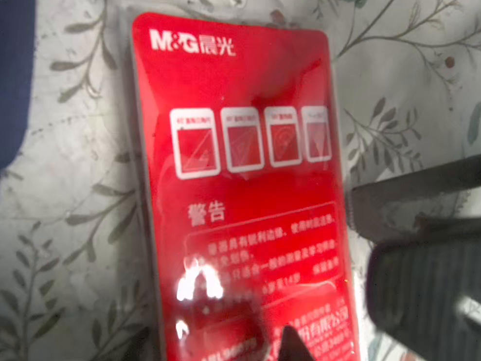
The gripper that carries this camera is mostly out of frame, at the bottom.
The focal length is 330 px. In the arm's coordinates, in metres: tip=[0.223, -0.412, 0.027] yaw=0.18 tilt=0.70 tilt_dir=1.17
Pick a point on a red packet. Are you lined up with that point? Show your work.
Red packet: pixel (235, 88)
Where the gripper would land if lowered straight down: (211, 347)
Error right in the image ≈ 0.007 m
Error up in the image ≈ 0.071 m
Image right, in the arm's axes = (cos(yaw), sin(yaw)) = (cos(0.18), sin(0.18)) = (0.984, 0.179)
Image up, in the arm's axes = (-sin(yaw), cos(yaw)) = (-0.179, 0.984)
Move = error right × image right + error up × image up = 0.007 × (0.984, 0.179) + 0.071 × (-0.179, 0.984) = (-0.006, 0.071) m
Goal = tip + move = (0.223, -0.412) + (-0.006, 0.071) = (0.217, -0.341) m
Length of the move = √((-0.006)² + 0.071²) = 0.071 m
Lined up (within 0.02 m)? 0.071 ≥ 0.02, so no
